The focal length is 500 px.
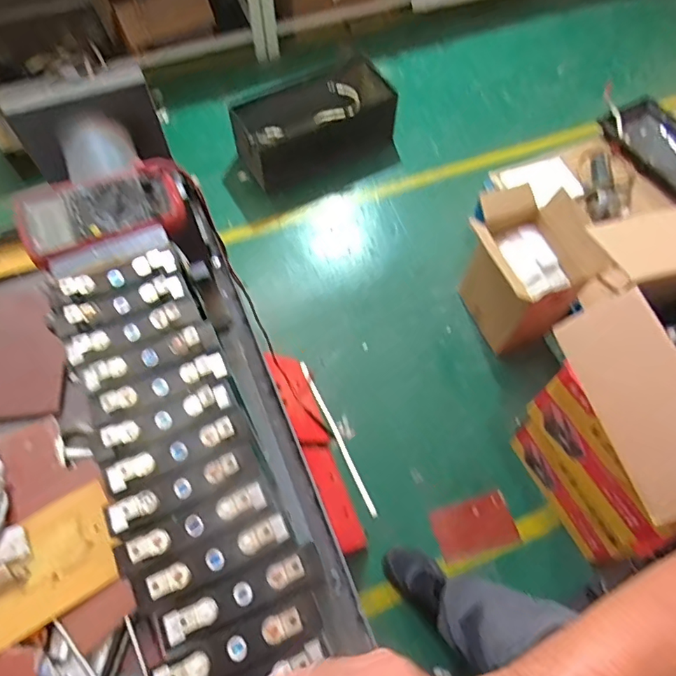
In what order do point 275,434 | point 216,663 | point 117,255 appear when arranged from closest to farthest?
1. point 216,663
2. point 117,255
3. point 275,434

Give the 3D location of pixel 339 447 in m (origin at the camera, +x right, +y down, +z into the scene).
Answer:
(0.003, 0.319, 1.464)

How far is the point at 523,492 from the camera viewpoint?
4.657 feet

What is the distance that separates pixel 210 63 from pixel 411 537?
6.917 feet

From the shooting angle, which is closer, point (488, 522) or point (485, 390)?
point (488, 522)

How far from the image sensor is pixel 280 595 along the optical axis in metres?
0.402

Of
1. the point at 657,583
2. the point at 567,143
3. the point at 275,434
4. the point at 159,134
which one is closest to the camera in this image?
the point at 657,583

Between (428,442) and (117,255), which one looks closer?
(117,255)

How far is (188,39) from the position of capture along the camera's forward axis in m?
2.153

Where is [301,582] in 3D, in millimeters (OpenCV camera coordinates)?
(-30, 199, 408)

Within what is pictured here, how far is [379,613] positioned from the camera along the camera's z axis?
1.229 meters

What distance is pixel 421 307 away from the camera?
1.650m

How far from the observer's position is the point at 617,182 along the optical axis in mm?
1701

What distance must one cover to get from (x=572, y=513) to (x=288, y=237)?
4.068 ft

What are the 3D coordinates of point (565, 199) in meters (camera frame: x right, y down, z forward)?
(0.621, -0.380, 1.373)

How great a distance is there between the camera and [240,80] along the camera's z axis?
2278 millimetres

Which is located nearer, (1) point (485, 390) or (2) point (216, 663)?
(2) point (216, 663)

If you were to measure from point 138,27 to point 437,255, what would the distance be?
5.223 ft

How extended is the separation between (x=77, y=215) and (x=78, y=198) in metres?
0.022

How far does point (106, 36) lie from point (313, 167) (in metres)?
1.106

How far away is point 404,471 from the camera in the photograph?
1.449 m

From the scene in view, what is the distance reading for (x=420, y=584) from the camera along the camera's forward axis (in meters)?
1.186

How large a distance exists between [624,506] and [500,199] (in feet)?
2.776
